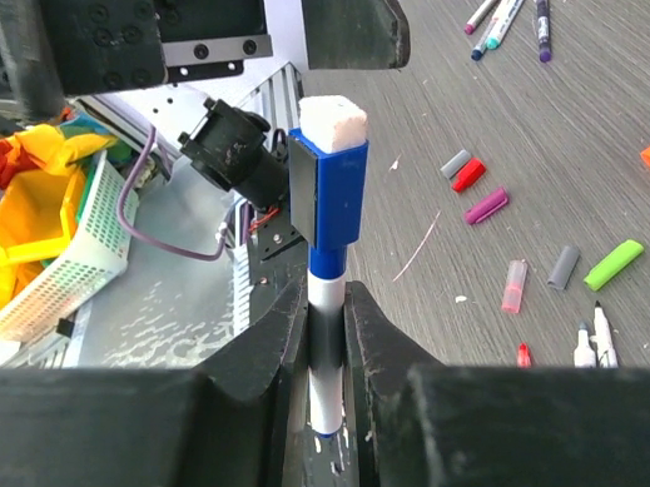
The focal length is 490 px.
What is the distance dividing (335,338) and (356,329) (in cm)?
2.6

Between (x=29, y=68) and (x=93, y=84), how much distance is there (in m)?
0.069

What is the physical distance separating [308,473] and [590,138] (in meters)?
0.358

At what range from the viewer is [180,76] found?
0.199 meters

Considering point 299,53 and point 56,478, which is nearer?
point 56,478

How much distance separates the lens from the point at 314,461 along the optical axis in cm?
40.6

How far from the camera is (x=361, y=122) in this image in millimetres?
92

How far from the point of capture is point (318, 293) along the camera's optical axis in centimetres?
11.9

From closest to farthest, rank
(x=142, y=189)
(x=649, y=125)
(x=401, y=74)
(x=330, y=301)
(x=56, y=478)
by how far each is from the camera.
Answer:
(x=56, y=478)
(x=330, y=301)
(x=649, y=125)
(x=401, y=74)
(x=142, y=189)

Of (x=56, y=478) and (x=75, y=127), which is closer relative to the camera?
(x=56, y=478)

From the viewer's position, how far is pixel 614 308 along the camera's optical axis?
31.9cm

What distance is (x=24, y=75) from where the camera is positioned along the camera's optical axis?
111 mm

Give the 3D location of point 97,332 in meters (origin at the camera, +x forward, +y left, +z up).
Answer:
(0.765, 0.351, -0.137)

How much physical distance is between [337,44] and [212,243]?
0.552m

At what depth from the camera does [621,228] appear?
0.342 meters

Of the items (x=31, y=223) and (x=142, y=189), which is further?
(x=142, y=189)

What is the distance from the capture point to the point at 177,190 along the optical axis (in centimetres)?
86.1

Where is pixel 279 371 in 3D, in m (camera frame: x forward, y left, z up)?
(0.080, 0.007, -0.020)

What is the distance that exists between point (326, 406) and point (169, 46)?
146 mm

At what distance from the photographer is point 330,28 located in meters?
0.170

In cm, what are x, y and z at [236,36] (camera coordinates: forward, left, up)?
(19.9, 3.6, 8.5)

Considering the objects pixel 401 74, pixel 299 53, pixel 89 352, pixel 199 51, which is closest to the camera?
pixel 199 51

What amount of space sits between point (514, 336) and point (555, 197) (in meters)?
0.120
